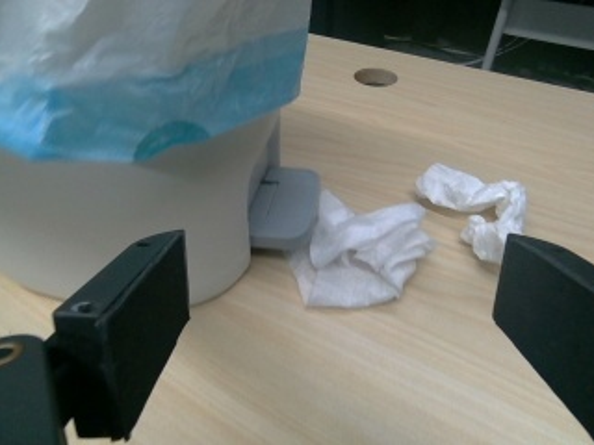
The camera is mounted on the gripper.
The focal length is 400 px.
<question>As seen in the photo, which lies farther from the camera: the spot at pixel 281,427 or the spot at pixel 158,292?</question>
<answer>spot at pixel 281,427</answer>
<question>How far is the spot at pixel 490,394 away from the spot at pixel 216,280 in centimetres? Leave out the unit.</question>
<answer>15.3</answer>
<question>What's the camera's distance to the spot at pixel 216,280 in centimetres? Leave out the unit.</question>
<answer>22.9</answer>
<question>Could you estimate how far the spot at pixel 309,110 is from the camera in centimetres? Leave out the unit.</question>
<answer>40.2</answer>
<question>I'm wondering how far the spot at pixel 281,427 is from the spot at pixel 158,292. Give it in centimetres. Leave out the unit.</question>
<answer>13.5</answer>
